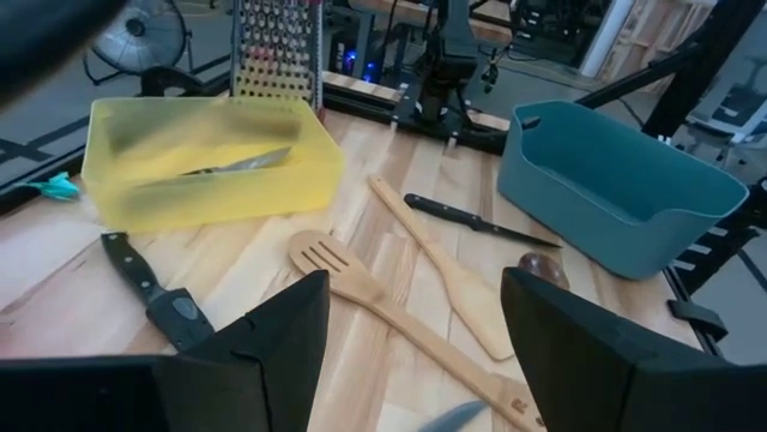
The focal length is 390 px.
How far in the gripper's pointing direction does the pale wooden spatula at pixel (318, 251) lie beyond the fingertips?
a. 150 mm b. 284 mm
b.
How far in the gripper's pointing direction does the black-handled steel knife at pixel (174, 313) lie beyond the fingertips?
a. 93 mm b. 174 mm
b.
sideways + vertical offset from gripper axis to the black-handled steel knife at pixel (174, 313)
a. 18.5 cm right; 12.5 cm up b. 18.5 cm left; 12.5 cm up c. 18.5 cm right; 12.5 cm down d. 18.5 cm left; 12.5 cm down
d.
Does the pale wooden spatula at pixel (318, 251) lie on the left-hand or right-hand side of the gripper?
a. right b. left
b.
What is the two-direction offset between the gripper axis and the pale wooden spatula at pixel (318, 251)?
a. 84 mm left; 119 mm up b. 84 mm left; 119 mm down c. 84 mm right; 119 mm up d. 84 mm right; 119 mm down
b.
